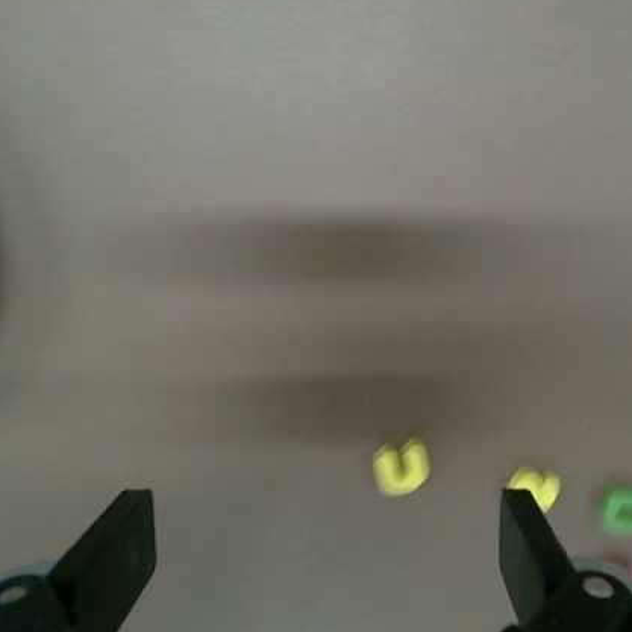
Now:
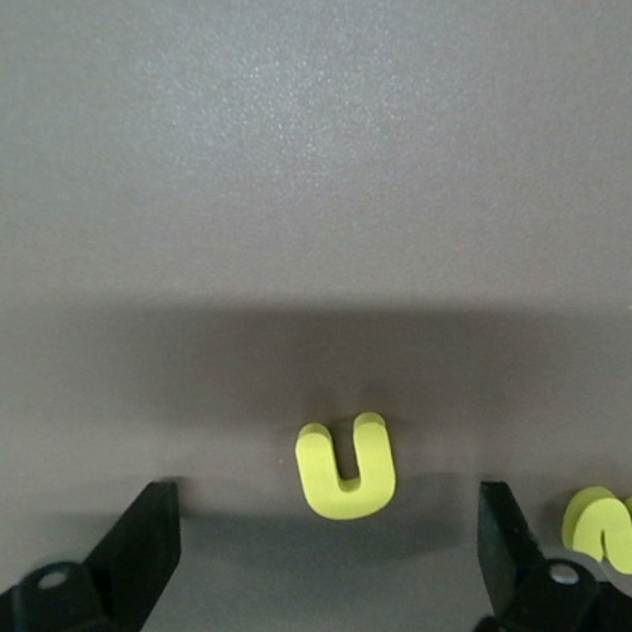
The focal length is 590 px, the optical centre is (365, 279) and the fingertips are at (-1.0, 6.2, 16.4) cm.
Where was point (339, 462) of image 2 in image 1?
[397, 466]
